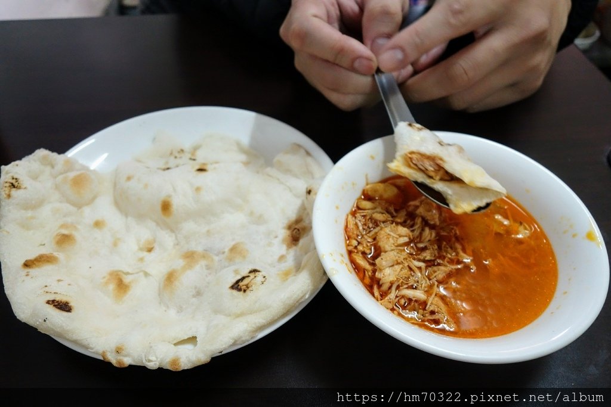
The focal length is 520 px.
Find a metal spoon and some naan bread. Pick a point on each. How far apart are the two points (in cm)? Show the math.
Metal spoon: at (405, 115), depth ≈ 31.9 cm
Naan bread: at (443, 168), depth ≈ 27.5 cm
Gap across the image ≈ 3.8 cm
Depth gap = 31.9 - 27.5 = 4.4 cm
Total distance = sqrt(gap across the image^2 + depth gap^2) = sqrt(3.8^2 + 4.4^2) = 5.8 cm
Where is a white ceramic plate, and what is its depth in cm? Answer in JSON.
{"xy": [190, 133], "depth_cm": 36.9}
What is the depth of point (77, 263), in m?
0.289
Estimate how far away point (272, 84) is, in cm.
42.9
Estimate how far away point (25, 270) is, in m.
0.274
